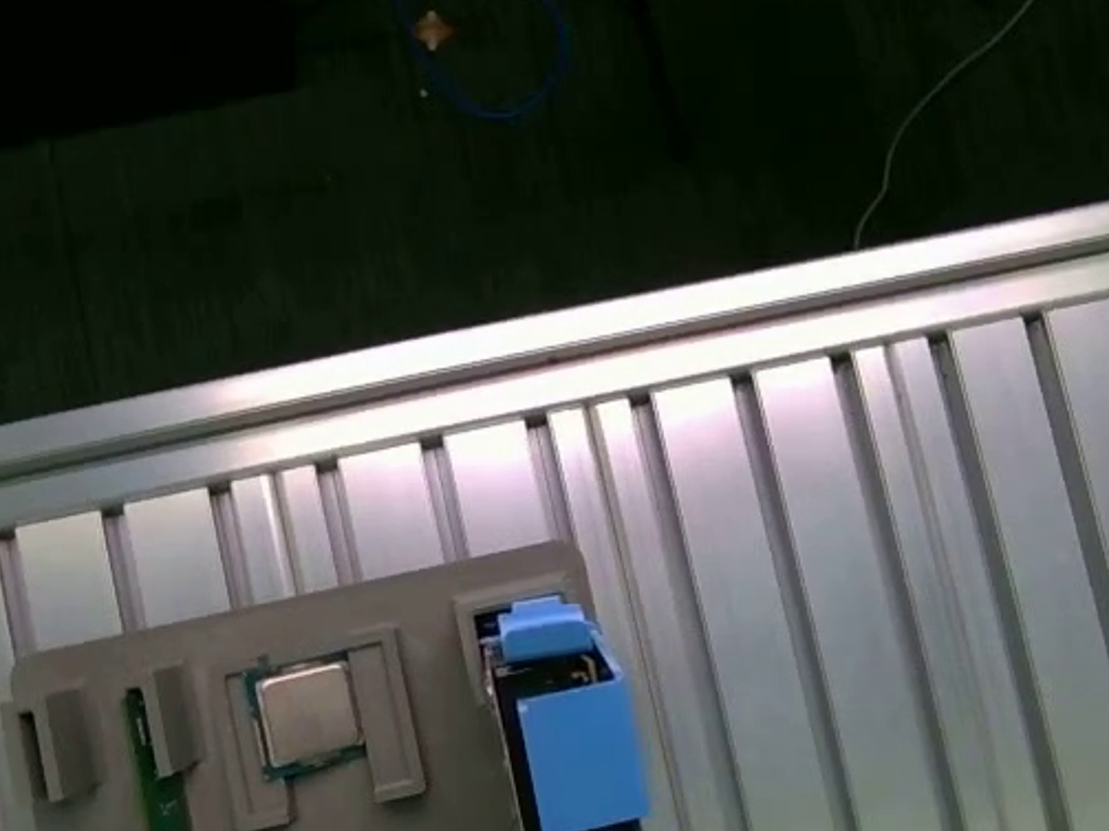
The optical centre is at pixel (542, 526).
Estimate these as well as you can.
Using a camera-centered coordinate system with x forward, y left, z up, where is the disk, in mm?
161, -6, -41
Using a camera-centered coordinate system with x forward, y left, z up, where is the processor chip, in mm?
294, 80, -65
